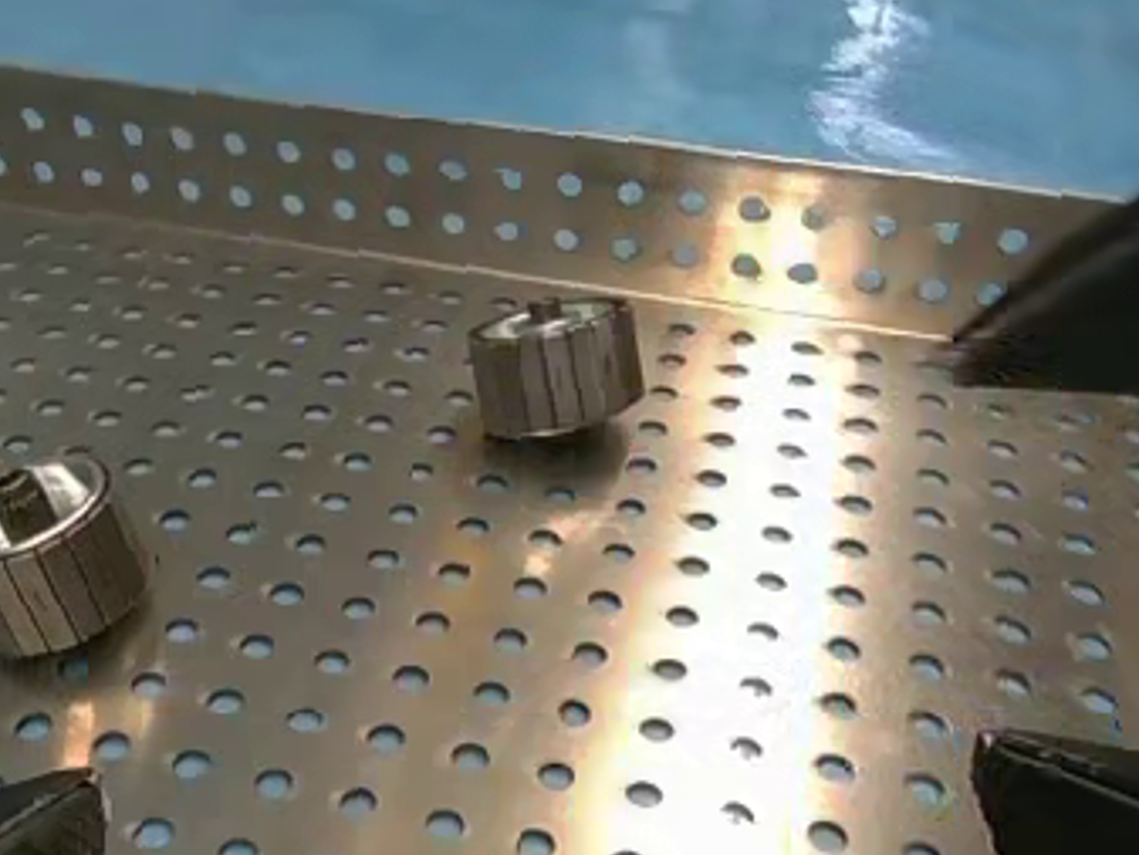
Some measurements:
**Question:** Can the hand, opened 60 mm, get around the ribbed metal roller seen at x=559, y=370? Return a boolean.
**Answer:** True

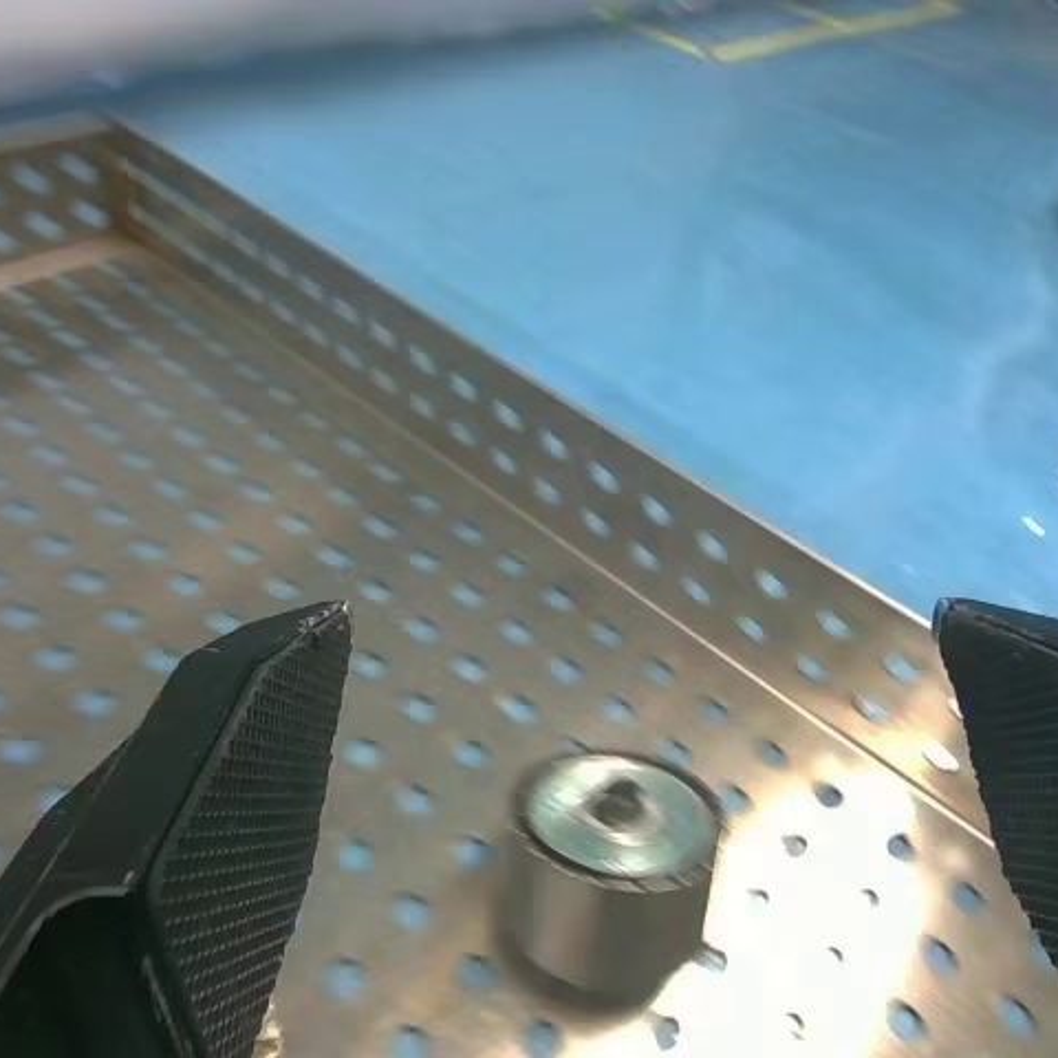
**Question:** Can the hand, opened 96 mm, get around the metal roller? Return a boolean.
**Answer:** True

